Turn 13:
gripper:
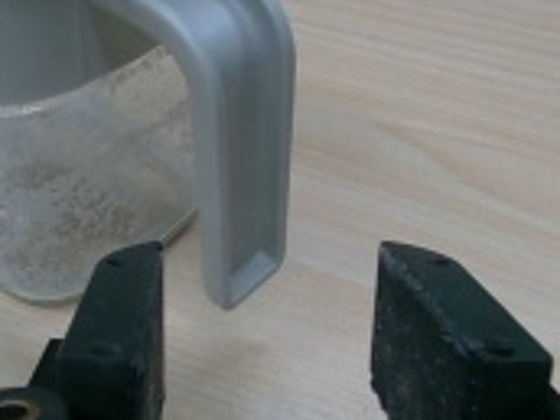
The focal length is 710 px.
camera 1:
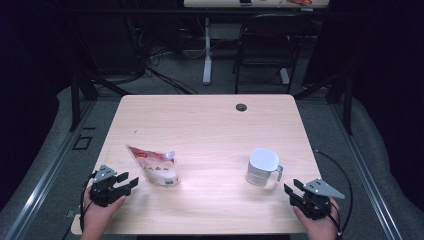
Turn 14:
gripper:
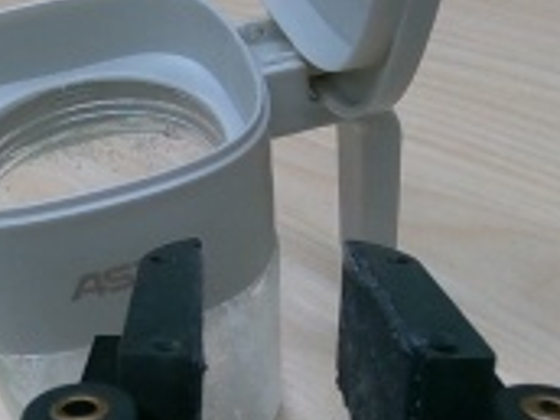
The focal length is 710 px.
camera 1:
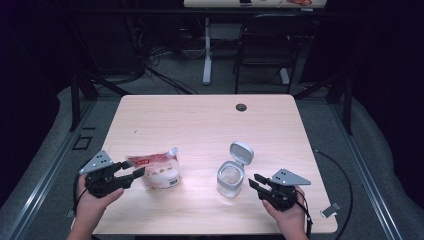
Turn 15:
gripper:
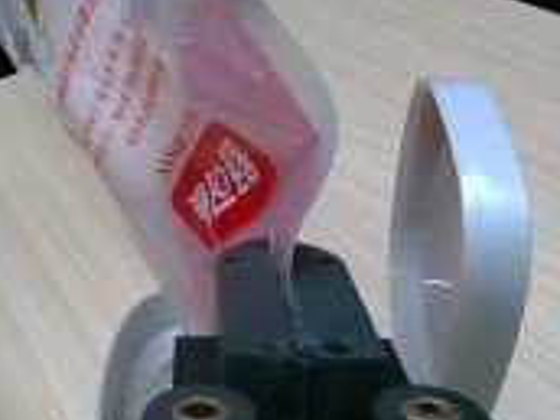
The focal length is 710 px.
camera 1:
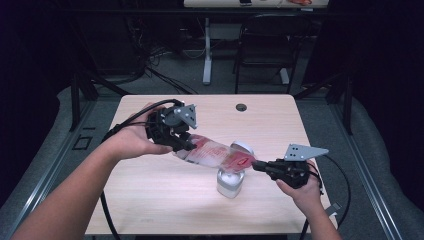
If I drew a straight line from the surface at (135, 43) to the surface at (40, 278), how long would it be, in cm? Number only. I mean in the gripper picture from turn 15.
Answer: 27.1
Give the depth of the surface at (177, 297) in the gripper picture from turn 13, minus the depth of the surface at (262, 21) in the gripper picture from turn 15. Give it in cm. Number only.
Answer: 6.1
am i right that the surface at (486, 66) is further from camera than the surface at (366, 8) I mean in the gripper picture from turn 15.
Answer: Nope
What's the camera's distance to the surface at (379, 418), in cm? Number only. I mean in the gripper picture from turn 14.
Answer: 8.6
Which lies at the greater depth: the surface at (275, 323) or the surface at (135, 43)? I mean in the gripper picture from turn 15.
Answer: surface at (135, 43)
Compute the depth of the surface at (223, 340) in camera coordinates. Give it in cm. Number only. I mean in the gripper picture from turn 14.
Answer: 15.3
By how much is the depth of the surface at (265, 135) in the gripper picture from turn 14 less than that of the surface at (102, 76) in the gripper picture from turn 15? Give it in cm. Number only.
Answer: 2.7
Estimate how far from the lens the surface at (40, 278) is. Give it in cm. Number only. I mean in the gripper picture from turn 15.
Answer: 38.6
